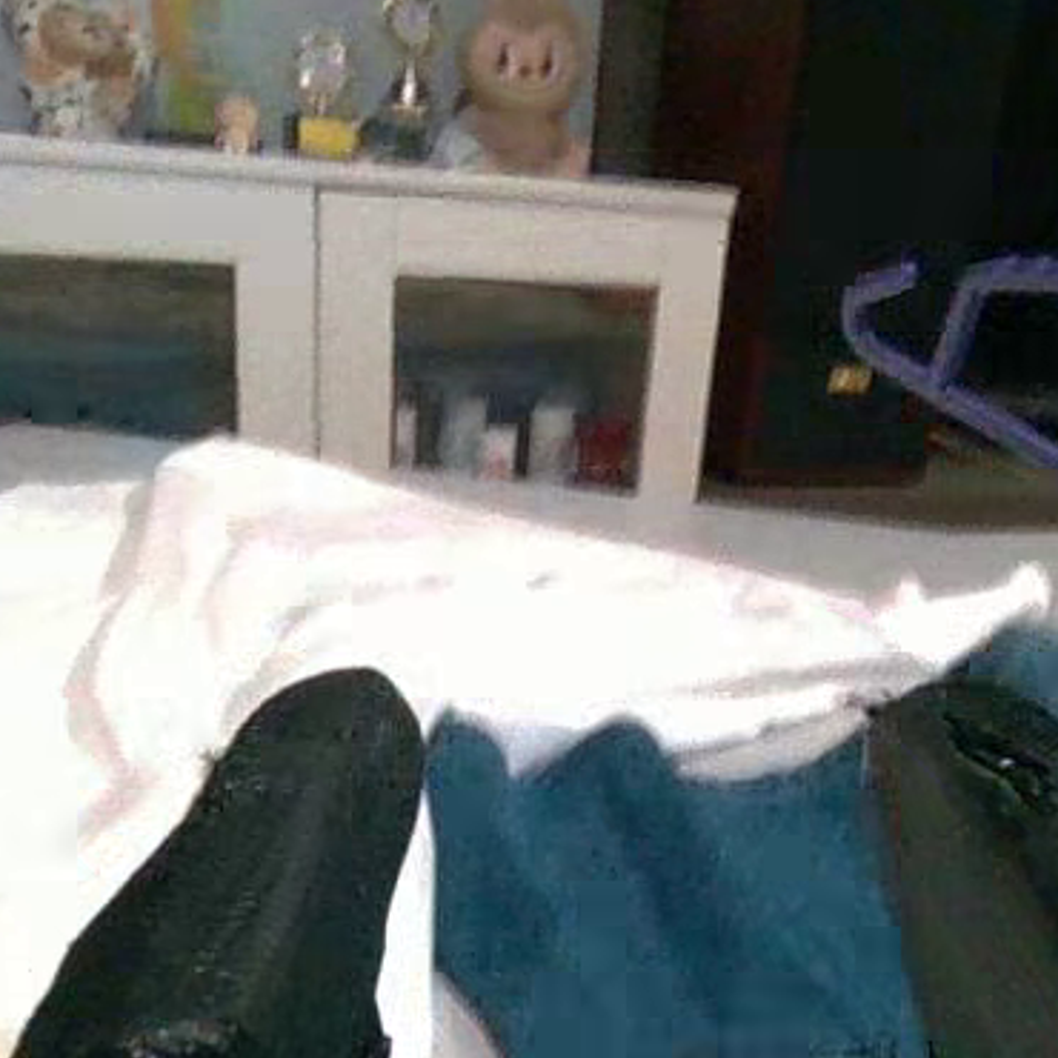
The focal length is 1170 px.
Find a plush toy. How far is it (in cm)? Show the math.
Location: (87, 64)
Endpoints: (22, 68), (140, 36)
Size in pixels = √((140 − 22)² + (68 − 36)²) = 122 px
Real size ≈ 11.3 cm
Distance from the camera = focal length × real size / size in pixels = 1170 × 11.3 / 122 = 108.4 cm
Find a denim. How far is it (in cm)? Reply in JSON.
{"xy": [670, 945], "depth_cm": 24.5}
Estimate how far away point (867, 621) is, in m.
0.47
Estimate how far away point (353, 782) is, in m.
0.08
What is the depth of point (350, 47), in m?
1.16
